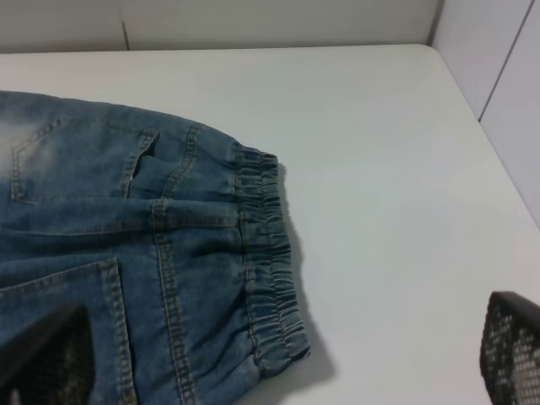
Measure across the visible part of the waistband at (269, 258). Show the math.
True size ≈ 4.0 cm
Opposite edges: (244, 263), (290, 255)
Size in the image = sqrt((290 - 244)^2 + (263 - 255)^2) = 47 px
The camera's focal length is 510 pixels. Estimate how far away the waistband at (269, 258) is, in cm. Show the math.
Depth = focal length * true size / size in the image = 510 * 4.0 / 47 = 43.4 cm
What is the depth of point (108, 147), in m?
0.51
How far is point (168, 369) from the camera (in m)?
0.37
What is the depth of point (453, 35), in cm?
65.0
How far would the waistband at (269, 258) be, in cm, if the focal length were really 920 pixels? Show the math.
Depth = focal length * true size / size in the image = 920 * 4.0 / 47 = 78.3 cm
